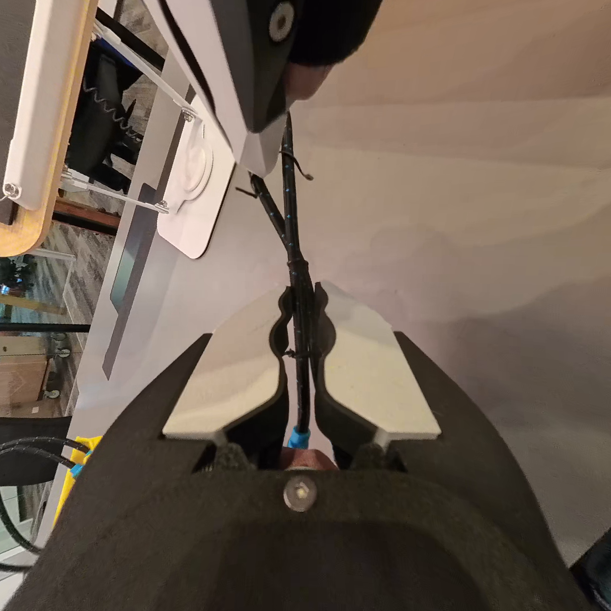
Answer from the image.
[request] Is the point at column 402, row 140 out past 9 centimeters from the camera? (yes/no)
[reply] Yes
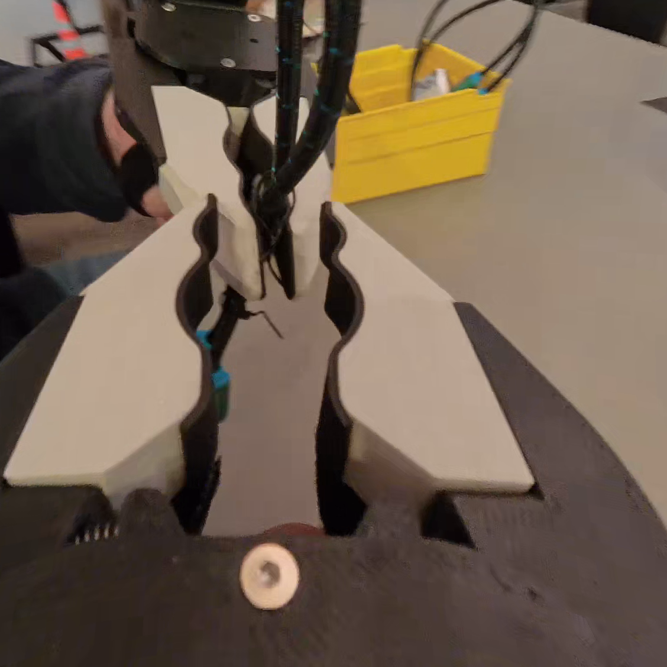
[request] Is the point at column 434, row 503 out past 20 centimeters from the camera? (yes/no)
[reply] No
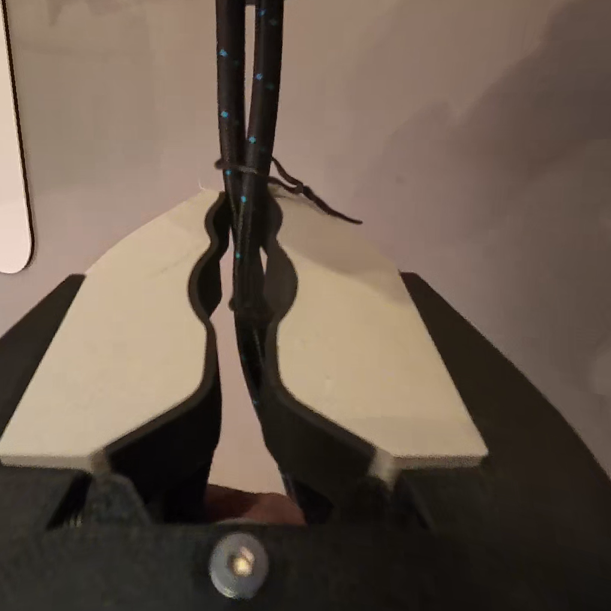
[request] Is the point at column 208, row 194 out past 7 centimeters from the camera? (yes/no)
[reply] Yes
